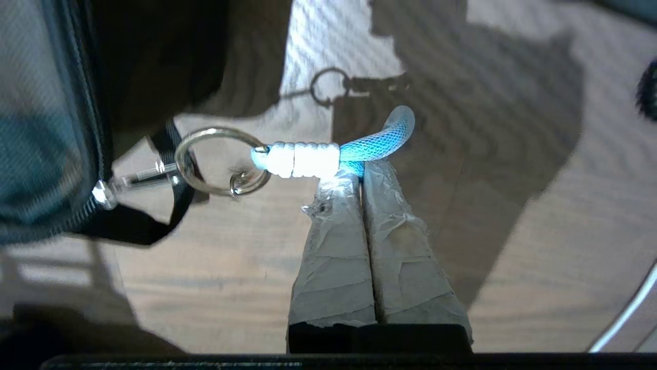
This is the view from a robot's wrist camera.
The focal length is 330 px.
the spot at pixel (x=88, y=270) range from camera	35.4 cm.
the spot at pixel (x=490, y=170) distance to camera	28.4 cm.
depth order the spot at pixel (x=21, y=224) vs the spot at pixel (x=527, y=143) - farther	The spot at pixel (x=527, y=143).
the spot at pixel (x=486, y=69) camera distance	24.6 cm.
